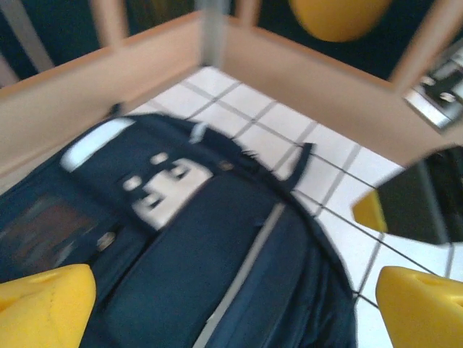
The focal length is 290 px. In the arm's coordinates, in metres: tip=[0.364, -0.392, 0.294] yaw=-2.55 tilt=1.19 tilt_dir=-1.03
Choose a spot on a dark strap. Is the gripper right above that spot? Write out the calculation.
Dark strap: pixel (294, 180)
Spot straight below the gripper: below the picture
Gap right in the picture ≈ 0.141 m
Gap up in the picture ≈ 0.286 m
Picture right, in the arm's axes = (cos(yaw), sin(yaw)) = (cos(-2.55), sin(-2.55)) = (-0.830, -0.558)
Picture up, in the arm's axes = (-sin(yaw), cos(yaw)) = (0.558, -0.830)
Move = gap right * picture right + gap up * picture up = 0.141 * (-0.830, -0.558) + 0.286 * (0.558, -0.830) = (0.043, -0.316) m
Target = tip + move = (0.364, -0.392) + (0.043, -0.316) = (0.407, -0.708) m
Distance to move = sqrt(0.043^2 + (-0.316)^2) = 0.319 m
Lined up (within 0.02 m)? 0.319 >= 0.02, so no
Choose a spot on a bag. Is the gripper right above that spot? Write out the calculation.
Bag: pixel (205, 254)
Spot straight below the gripper: below the picture
Gap right in the picture ≈ -0.007 m
Gap up in the picture ≈ 0.118 m
Picture right, in the arm's axes = (cos(yaw), sin(yaw)) = (cos(-2.55), sin(-2.55)) = (-0.830, -0.558)
Picture up, in the arm's axes = (-sin(yaw), cos(yaw)) = (0.558, -0.830)
Move = gap right * picture right + gap up * picture up = -0.007 * (-0.830, -0.558) + 0.118 * (0.558, -0.830) = (0.072, -0.094) m
Target = tip + move = (0.364, -0.392) + (0.072, -0.094) = (0.436, -0.486) m
Distance to move = sqrt(0.072^2 + (-0.094)^2) = 0.118 m
Lined up (within 0.02 m)? 0.118 >= 0.02, so no
